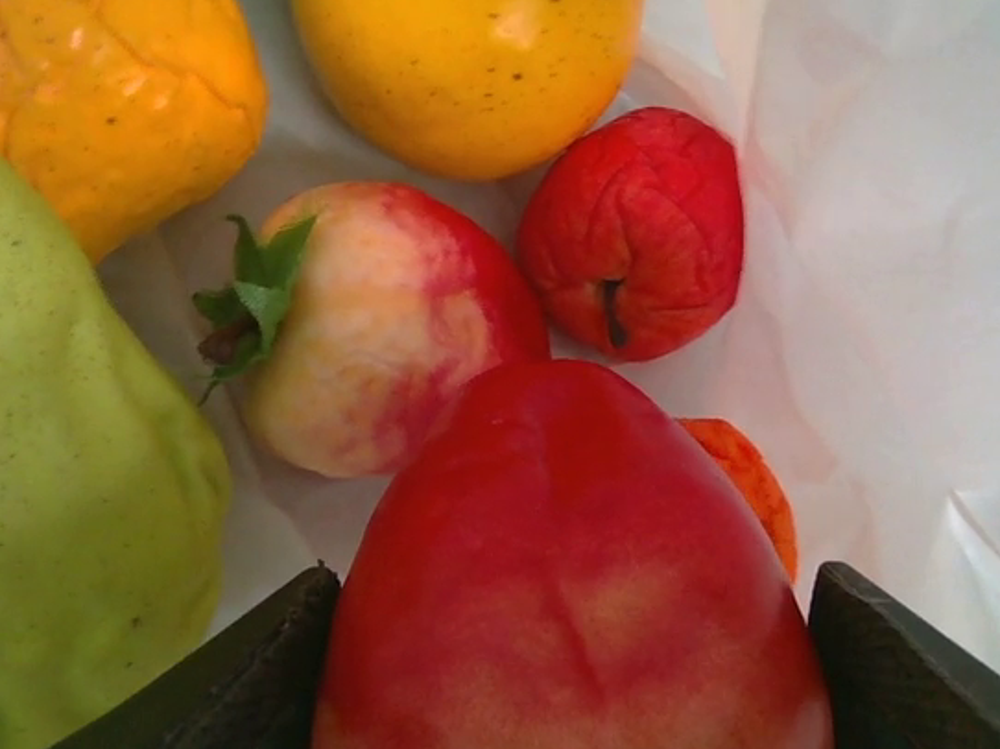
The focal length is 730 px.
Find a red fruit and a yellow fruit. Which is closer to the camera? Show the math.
Red fruit: pixel (631, 231), depth ≈ 16.4 cm
Yellow fruit: pixel (471, 37), depth ≈ 14.1 cm
Depths: 14.1 < 16.4
Closer: yellow fruit
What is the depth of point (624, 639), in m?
0.078
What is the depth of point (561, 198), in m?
0.168
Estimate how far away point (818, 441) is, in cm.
23.4
